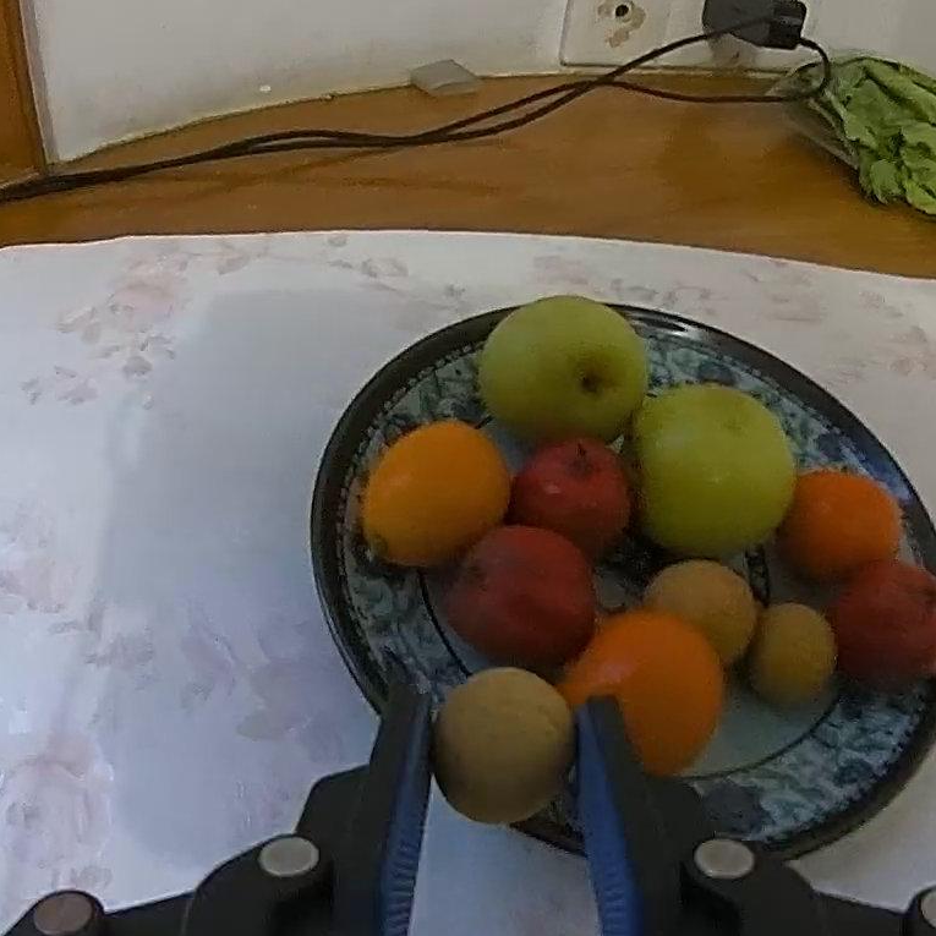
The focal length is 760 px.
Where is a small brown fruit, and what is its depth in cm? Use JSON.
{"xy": [503, 742], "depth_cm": 11.3}
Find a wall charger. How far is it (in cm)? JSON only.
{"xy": [754, 14], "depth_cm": 41.7}
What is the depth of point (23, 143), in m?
0.286
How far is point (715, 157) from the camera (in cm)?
39.6
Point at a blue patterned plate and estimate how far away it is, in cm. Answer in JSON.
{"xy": [846, 806], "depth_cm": 14.9}
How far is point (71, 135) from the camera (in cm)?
31.1
